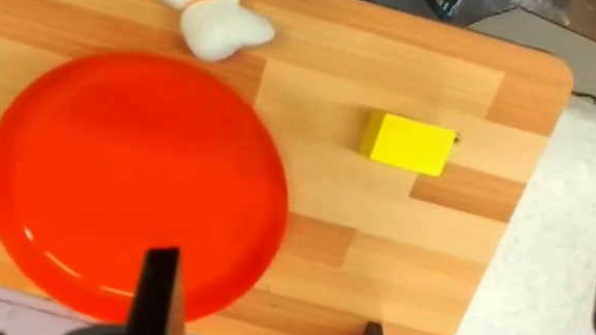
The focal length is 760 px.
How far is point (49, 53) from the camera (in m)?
0.448
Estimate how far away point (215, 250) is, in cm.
49.4
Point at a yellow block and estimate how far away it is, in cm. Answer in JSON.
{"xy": [408, 144], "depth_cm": 43.8}
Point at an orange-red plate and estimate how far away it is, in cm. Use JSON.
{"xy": [139, 177], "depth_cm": 47.9}
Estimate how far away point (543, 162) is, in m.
0.985
